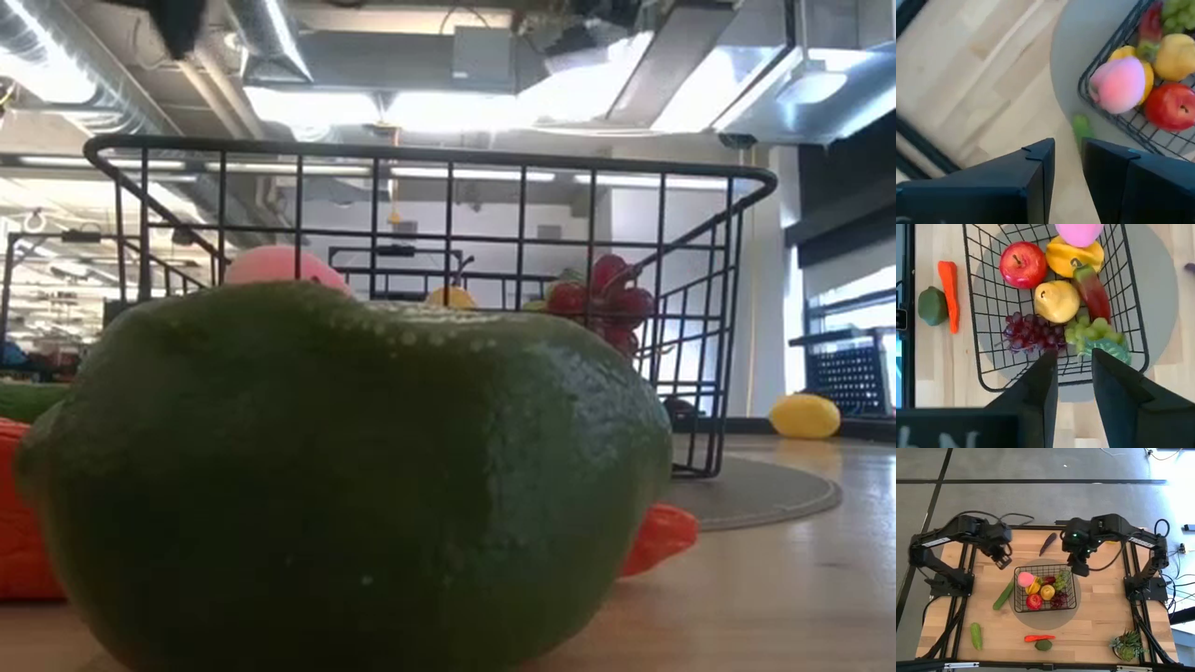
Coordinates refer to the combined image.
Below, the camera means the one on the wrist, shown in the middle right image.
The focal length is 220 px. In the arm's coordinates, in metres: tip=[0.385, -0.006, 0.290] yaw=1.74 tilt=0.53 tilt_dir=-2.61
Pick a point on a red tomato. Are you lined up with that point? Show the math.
Red tomato: at (1023, 263)
Spot straight below the gripper: (1088, 355)
Gap right in the picture ≈ -0.098 m
Gap up in the picture ≈ 0.146 m
Picture right, in the arm's axes = (cos(yaw), sin(yaw)) = (cos(1.74), sin(1.74)) = (-0.168, 0.986)
Picture up, in the arm's axes = (-sin(yaw), cos(yaw)) = (-0.986, -0.168)
Move = gap right × picture right + gap up × picture up = -0.098 × (-0.168, 0.986) + 0.146 × (-0.986, -0.168) = (-0.127, -0.121) m
Goal = tip + move = (0.385, -0.006) + (-0.127, -0.121) = (0.258, -0.127) m
Length of the move = √((-0.127)² + (-0.121)²) = 0.175 m
Lined up (within 0.02 m)? 0.175 ≥ 0.02, so no
